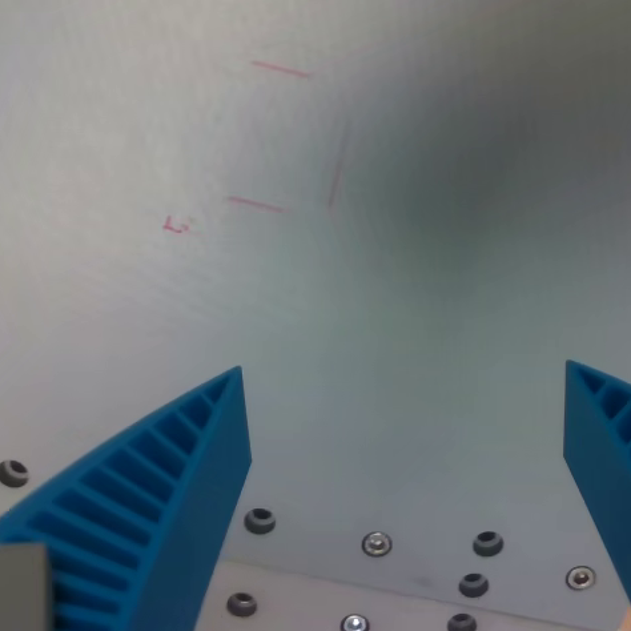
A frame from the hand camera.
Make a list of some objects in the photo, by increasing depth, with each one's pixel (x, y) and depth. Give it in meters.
metal screw: [377, 543], 0.476 m
metal screw: [578, 578], 0.489 m

